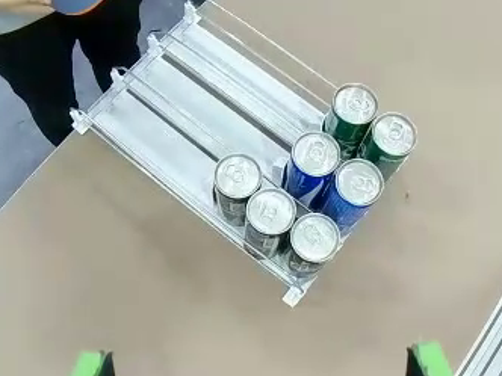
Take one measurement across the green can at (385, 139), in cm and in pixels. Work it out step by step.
True size ≈ 4.9 cm
Edges: (370, 128), (406, 156)
Size in pixels = sqrt((406 - 370)^2 + (156 - 128)^2) = 46 px
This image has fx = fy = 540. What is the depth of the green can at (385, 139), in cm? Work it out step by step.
Distance = focal length * true size / size in pixels = 540 * 4.9 / 46 = 57.5 cm
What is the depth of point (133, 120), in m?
0.713
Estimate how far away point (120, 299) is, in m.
0.645
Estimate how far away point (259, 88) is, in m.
0.740
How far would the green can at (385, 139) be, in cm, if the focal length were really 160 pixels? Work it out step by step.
Distance = focal length * true size / size in pixels = 160 * 4.9 / 46 = 17.0 cm
